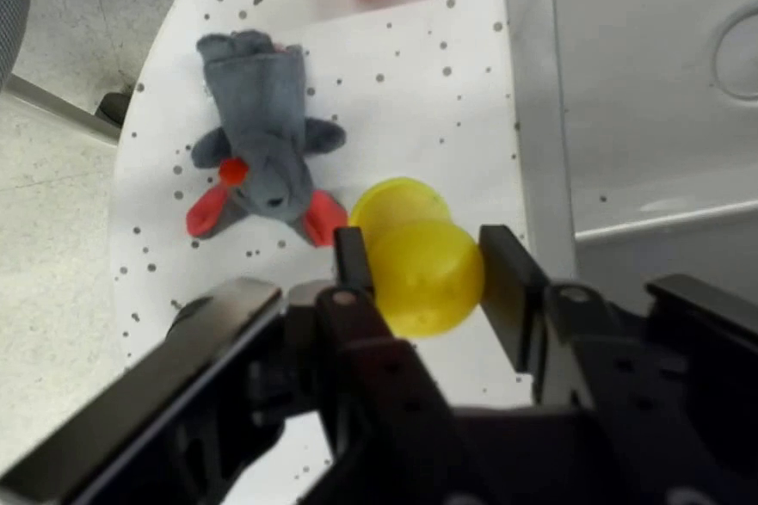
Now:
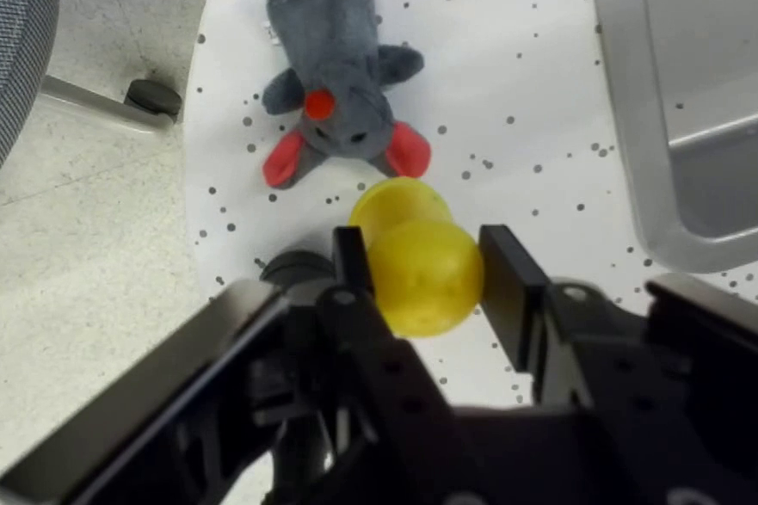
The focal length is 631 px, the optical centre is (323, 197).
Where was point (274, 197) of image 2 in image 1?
[196, 244]
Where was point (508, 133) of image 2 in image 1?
hidden
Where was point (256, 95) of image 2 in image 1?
[188, 147]
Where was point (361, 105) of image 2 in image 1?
[275, 175]
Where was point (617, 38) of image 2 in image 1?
[532, 136]
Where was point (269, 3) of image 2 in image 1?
[205, 66]
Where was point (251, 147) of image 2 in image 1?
[179, 194]
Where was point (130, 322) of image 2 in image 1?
[74, 330]
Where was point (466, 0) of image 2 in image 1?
[396, 84]
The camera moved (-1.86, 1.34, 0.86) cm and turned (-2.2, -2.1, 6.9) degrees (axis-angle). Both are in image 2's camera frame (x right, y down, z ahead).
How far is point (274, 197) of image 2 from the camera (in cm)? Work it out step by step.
Same point in image 1: (196, 244)
Lens distortion: small
Corrected for the turn = (196, 244) rotated by (2.2, 2.1, -6.9) degrees = (225, 233)
Shift in x = 225 - 274 = -49 px
Pixels from centre = 225 - 323 = -98 px
Depth = (focal length * move right - pixels from centre * move ahead) / shift = (631 * (-1.86) - (-98) * 0.86) / (-49) = (-1173.66 - (-84.28)) / (-49) = -1089.38 / (-49) = 22.2 cm
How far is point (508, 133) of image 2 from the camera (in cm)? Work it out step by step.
Same point in image 1: hidden, so can't triangulate
Depth ≈ 21.5 cm
